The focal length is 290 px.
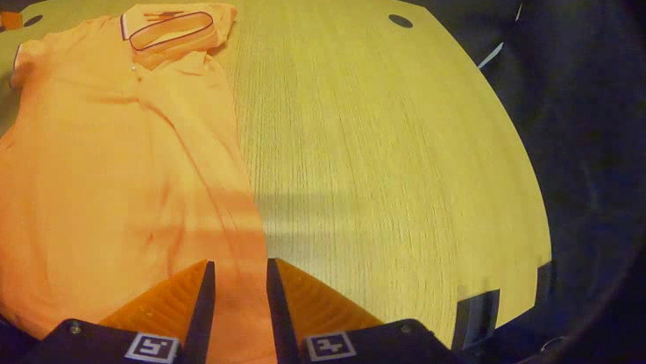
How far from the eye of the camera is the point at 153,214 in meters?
0.21

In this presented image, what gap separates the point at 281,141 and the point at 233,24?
10.31 inches

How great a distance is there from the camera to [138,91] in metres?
0.25

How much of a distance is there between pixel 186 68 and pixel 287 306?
1.001ft

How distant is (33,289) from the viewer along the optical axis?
0.14m

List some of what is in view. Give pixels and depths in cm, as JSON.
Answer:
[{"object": "orange polo shirt", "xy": [117, 157], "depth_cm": 21.8}, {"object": "wooden table", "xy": [380, 131], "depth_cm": 31.6}]

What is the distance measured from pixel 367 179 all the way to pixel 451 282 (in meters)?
0.16

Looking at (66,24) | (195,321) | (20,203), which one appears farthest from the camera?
(66,24)

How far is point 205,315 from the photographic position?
0.10m

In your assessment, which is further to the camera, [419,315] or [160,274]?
[419,315]

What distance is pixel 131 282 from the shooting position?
0.18 meters

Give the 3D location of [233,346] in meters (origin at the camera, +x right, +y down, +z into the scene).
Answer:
(-0.057, 0.153, 0.183)

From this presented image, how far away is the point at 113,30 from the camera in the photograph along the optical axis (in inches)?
11.56

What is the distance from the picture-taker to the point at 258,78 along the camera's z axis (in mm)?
313

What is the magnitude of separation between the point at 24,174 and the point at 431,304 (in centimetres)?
45.5

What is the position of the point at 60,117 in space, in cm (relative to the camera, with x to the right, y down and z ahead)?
(-29.8, -7.7, 21.1)

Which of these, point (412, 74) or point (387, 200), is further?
point (412, 74)

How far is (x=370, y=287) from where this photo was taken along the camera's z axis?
23.7cm
